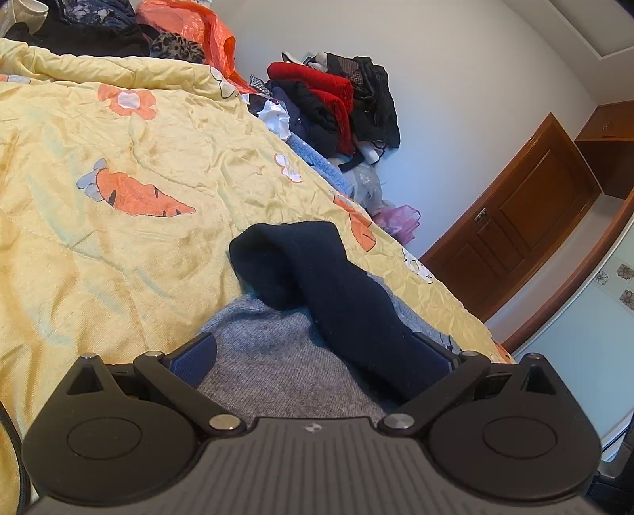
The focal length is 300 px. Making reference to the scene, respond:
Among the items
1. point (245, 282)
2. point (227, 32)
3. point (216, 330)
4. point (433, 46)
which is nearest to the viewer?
point (216, 330)

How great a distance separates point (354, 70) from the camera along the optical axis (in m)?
1.505

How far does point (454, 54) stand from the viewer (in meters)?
1.692

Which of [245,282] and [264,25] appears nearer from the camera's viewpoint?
[245,282]

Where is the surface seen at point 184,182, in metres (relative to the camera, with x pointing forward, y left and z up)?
(0.238, 0.112, 0.072)

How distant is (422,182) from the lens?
2108 millimetres

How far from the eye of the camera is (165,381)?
2.92 inches

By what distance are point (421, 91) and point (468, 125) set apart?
1.470 ft

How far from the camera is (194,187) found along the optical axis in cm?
24.3

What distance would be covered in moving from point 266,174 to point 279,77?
1477mm

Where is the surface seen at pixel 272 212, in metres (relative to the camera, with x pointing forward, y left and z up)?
(0.312, 0.041, 0.055)

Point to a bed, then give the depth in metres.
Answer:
(119, 246), 0.141 metres

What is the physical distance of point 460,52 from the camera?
1.670 meters

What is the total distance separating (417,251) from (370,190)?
0.817 meters

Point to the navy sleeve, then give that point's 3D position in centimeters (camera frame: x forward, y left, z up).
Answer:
(337, 301), at (21.8, -1.9, -2.8)

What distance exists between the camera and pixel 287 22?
6.064ft

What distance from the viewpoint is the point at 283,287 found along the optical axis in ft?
0.654

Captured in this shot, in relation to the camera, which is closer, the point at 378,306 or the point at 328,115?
the point at 378,306

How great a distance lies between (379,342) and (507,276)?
2.537 m
